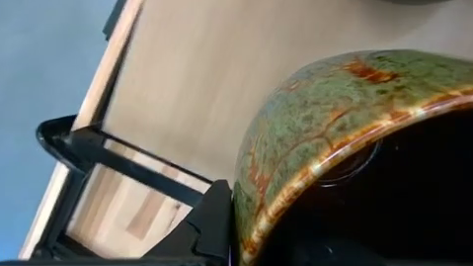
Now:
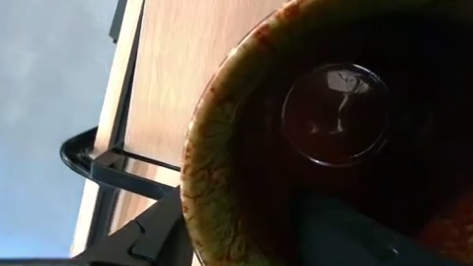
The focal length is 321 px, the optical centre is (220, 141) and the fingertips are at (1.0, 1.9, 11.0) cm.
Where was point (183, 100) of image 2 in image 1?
[163, 98]
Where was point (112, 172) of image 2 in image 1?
[91, 146]
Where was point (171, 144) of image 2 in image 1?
[147, 133]
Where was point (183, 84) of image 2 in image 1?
[166, 81]
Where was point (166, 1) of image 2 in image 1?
[163, 3]
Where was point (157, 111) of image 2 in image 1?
[139, 102]
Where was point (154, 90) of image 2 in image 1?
[139, 83]
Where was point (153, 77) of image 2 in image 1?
[141, 70]
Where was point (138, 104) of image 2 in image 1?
[123, 93]
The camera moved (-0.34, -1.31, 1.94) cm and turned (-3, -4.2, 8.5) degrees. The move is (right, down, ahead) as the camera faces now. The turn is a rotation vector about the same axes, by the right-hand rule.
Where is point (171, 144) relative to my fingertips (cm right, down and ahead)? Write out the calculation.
Same point in image 1: (147, 133)
Lens distortion: small
Without the rotation = (147, 133) rotated by (3, 4.2, -8.5) degrees = (170, 125)
Disparity in y = 125 - 144 = -19 px
Pixels from centre = 125 - 141 = -16 px
Depth = (focal length * move down - pixels from centre * move ahead) / disparity = (321 * (-1.31) - (-16) * 1.94) / (-19) = (-420.51 - (-31.04)) / (-19) = -389.47 / (-19) = 20.5 cm
Right of the camera = (x - centre x) * depth / focal length = (171 - 220) * 20.5 / 321 = -3.1 cm
Down from the camera = (y - centre y) * depth / focal length = (144 - 141) * 20.5 / 321 = 0.2 cm
From the fingertips = (right, down, depth) - fingertips = (-3.1, 0.2, 20.5) - (1.0, 1.9, 11.0) = (-4.1, -1.7, 9.5) cm
Between the fingers? no
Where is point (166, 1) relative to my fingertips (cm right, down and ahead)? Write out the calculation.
Same point in image 1: (163, 3)
Lens distortion: small
Without the rotation = (163, 3) rotated by (3, 4.2, -8.5) degrees = (165, -7)
Disparity in y = -7 - 1 = -8 px, too small to triangulate
Depth: about 17.9 cm
Right of the camera = (x - centre x) * depth / focal length = (166 - 220) * 17.9 / 321 = -3.0 cm
Down from the camera = (y - centre y) * depth / focal length = (1 - 141) * 17.9 / 321 = -7.8 cm
From the fingertips = (right, down, depth) - fingertips = (-3.0, -7.8, 17.9) - (1.0, 1.9, 11.0) = (-4.0, -9.7, 6.9) cm
Between the fingers? no
